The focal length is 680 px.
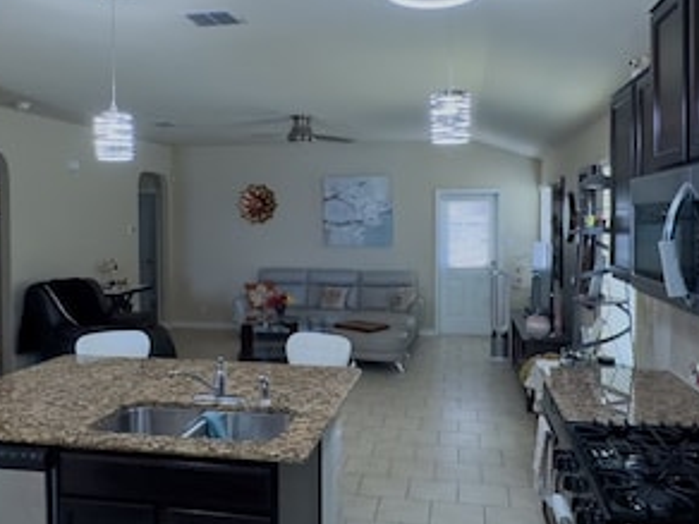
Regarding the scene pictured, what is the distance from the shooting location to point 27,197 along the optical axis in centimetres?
653

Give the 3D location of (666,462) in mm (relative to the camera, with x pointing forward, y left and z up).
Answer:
(1983, -911, -575)

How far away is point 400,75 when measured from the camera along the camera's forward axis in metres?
4.82

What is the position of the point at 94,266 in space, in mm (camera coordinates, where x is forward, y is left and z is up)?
(7660, 2869, -44)

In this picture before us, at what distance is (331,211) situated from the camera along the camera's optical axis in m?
9.32

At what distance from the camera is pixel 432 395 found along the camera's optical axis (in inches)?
246

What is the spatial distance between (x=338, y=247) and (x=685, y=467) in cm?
753

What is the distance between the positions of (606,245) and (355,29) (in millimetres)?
2147

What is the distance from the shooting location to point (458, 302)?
9.15m

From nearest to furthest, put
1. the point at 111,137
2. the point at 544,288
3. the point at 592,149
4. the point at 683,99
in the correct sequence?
the point at 683,99
the point at 111,137
the point at 592,149
the point at 544,288

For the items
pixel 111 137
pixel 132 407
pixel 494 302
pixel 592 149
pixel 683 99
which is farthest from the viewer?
pixel 494 302

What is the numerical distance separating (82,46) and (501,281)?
247 inches

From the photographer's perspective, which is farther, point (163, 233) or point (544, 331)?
point (163, 233)

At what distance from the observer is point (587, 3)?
2.89 meters

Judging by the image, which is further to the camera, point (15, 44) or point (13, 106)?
point (13, 106)

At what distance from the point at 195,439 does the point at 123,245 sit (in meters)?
6.33

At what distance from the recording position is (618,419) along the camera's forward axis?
241 centimetres

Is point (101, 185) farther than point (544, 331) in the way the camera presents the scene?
Yes

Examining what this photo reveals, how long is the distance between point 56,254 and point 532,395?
192 inches

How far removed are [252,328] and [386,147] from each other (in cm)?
324

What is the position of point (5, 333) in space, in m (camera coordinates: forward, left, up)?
(6.36, 3.20, -0.66)

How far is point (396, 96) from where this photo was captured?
5683mm

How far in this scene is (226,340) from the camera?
8.88 metres
